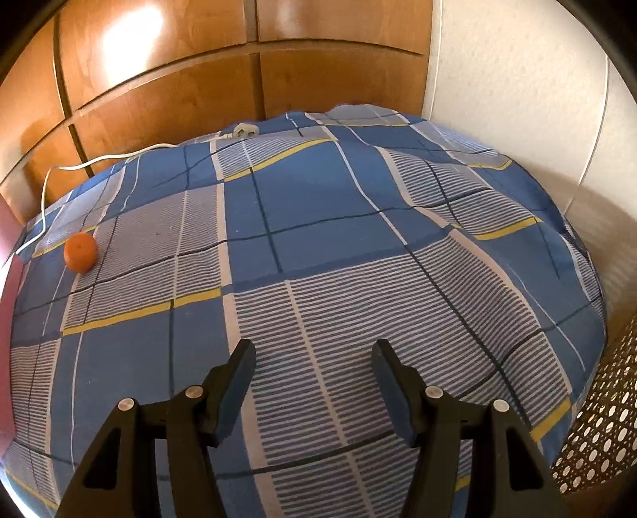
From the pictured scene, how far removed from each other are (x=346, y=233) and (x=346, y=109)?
37.1cm

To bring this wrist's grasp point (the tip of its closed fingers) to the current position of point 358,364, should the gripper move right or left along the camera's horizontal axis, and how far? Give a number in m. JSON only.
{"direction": "right", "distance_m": 0.022}

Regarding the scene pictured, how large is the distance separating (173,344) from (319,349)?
0.086 metres

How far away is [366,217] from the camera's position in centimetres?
19.5

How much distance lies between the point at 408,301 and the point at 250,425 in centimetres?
11.2

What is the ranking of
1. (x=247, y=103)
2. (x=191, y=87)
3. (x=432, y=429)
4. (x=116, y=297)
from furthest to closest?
(x=247, y=103), (x=191, y=87), (x=116, y=297), (x=432, y=429)

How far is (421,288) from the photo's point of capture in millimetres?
147

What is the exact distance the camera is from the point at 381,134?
32.6 cm

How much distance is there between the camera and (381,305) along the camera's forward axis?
140 millimetres

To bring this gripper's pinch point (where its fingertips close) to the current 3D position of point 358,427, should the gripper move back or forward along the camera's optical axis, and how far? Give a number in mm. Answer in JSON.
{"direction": "back", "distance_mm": 36}

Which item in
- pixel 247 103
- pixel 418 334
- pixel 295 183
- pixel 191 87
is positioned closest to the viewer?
pixel 418 334

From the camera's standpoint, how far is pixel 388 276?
0.155 meters

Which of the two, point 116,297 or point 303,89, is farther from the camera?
point 303,89

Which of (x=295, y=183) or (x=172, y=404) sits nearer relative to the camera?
(x=172, y=404)

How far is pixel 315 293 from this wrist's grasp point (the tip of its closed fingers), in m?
0.033

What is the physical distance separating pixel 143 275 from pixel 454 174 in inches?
11.64

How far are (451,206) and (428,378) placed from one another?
0.170 metres

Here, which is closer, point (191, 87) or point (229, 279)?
point (229, 279)

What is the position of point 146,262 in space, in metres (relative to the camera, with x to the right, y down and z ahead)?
(-0.138, -0.013, 0.168)

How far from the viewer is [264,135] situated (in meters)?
0.322

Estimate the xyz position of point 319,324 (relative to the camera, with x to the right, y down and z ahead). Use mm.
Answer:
(3, 26, 133)

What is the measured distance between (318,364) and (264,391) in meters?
0.030

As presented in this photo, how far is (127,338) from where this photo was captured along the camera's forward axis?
12.5cm

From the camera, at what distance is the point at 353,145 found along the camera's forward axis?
0.736 ft

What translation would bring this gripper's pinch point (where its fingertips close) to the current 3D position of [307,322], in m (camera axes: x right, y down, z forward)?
(-0.004, -0.012, 0.005)

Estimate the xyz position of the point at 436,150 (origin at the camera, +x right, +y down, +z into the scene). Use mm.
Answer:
(191, -198, 305)

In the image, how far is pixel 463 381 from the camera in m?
0.102
